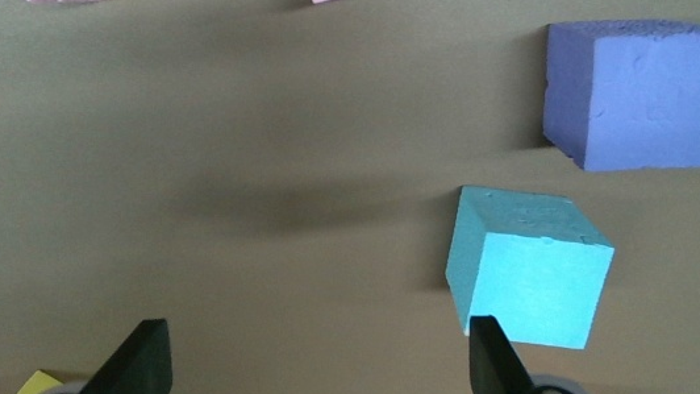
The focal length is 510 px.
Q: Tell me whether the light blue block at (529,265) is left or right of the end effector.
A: right
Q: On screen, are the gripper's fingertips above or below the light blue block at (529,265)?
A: below
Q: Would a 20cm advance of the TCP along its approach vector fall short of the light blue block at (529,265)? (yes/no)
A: no
